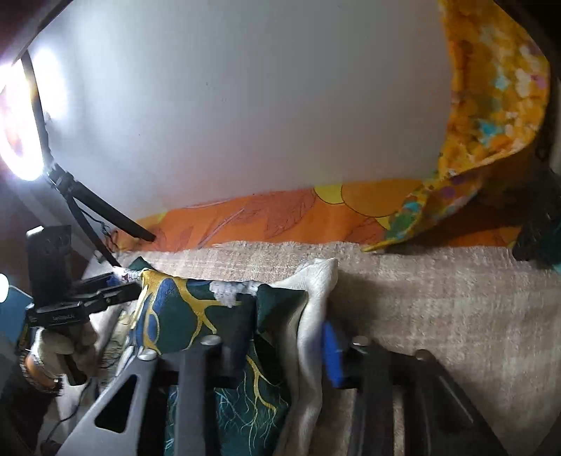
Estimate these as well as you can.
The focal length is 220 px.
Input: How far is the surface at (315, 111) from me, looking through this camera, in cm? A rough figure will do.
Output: 13 cm
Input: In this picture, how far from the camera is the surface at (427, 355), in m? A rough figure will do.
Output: 0.06 m
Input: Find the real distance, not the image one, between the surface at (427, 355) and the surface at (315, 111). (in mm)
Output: 157 mm
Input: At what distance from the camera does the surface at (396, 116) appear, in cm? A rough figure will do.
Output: 11 cm
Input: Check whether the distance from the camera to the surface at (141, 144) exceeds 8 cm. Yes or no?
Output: yes
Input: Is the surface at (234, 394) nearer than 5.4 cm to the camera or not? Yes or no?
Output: no
